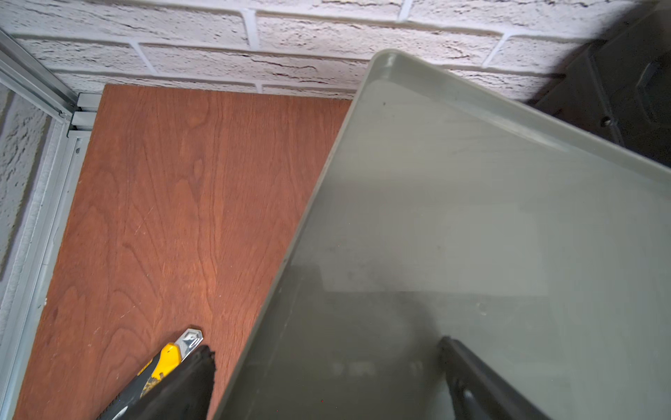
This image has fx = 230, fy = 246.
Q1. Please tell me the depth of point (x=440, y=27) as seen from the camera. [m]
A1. Approx. 0.285 m.

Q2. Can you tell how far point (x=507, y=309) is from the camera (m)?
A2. Approx. 0.107 m.

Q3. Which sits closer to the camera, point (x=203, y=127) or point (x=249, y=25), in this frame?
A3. Point (x=249, y=25).

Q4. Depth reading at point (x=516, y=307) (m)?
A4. Approx. 0.108 m.

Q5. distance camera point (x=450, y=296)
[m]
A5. Approx. 0.104 m.

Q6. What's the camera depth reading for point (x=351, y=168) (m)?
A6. Approx. 0.116 m.

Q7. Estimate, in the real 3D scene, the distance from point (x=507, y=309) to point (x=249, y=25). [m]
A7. Approx. 0.353 m.

